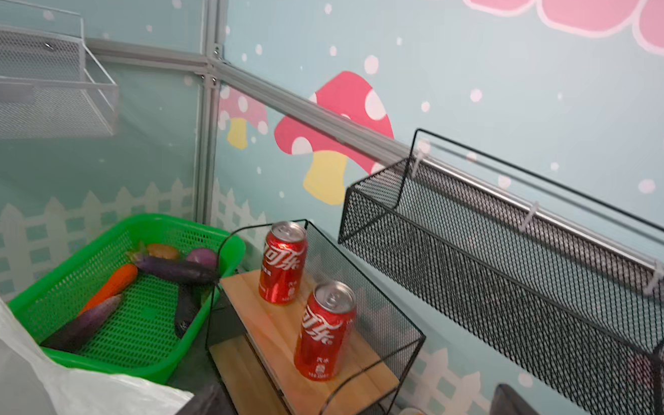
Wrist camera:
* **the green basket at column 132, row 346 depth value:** 611 millimetres
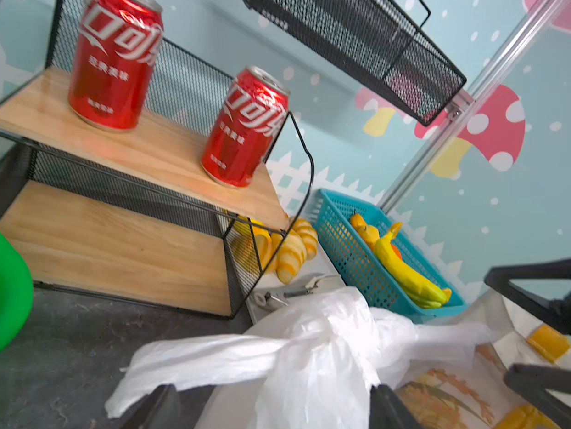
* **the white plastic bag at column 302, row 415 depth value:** 170 millimetres
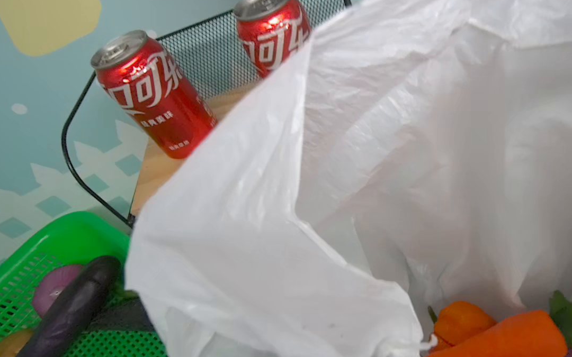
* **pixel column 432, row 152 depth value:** 211 millimetres
